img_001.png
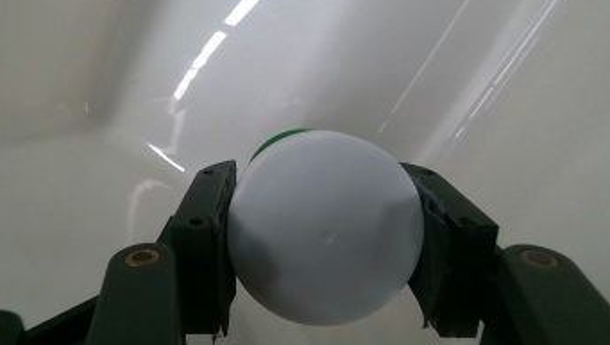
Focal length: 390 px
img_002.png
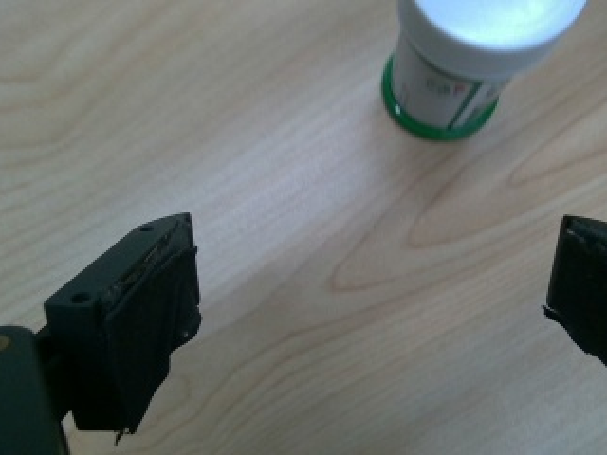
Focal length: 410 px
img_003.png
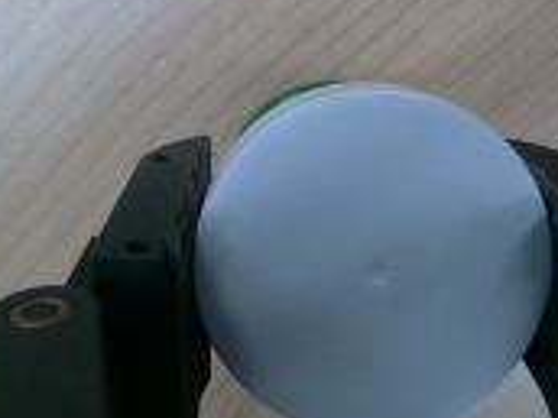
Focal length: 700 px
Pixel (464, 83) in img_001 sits 16.8 cm from the camera.
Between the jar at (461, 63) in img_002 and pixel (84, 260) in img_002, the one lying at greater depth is pixel (84, 260) in img_002.
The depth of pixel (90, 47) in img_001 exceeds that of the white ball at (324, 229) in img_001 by 6.8 cm.
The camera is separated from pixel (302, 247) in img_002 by 13.1 cm.
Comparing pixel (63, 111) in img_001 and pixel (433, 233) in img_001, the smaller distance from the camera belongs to pixel (433, 233) in img_001.
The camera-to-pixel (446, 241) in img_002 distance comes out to 12.7 cm.
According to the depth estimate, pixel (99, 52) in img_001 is 15.8 cm from the camera.
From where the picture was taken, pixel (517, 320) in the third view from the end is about 6.4 cm away.
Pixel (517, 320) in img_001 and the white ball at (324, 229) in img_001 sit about 4.0 cm from each other.
